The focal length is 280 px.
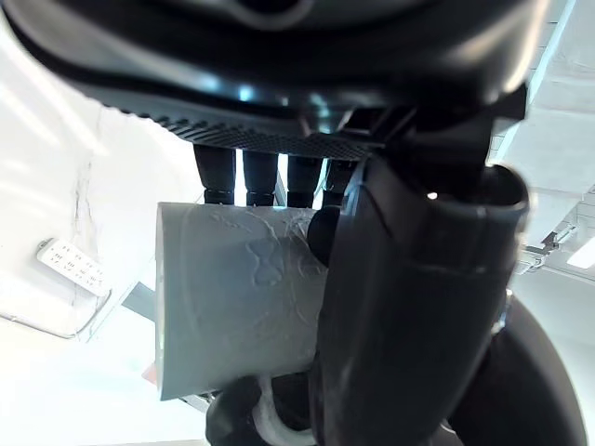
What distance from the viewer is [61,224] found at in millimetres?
657

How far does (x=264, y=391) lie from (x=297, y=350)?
1.7 cm

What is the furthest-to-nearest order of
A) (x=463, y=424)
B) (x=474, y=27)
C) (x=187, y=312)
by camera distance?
(x=187, y=312) > (x=463, y=424) > (x=474, y=27)

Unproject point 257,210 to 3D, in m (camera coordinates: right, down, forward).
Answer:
(-0.020, -0.009, 0.106)

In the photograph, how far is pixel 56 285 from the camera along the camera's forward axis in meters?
0.706

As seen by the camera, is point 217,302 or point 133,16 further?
point 217,302

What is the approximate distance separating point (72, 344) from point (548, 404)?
938 mm

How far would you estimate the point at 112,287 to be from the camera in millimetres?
889

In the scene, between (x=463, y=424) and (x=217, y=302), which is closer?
(x=463, y=424)

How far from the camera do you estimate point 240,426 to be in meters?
0.096

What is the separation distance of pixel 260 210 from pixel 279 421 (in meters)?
0.075

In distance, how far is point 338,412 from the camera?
6.9 cm

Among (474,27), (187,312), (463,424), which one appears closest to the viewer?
(474,27)

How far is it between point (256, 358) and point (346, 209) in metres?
0.061

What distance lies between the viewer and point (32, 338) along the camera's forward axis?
0.556 meters

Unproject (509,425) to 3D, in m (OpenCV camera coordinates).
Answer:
(0.046, 0.044, 0.065)

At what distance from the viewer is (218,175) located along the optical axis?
129 mm

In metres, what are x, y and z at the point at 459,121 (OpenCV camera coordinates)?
(0.027, -0.020, 0.050)

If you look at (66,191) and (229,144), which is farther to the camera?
(66,191)

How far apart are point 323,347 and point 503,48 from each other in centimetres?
7.2

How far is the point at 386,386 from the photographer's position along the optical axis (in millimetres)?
61

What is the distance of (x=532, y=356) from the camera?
6.8 cm
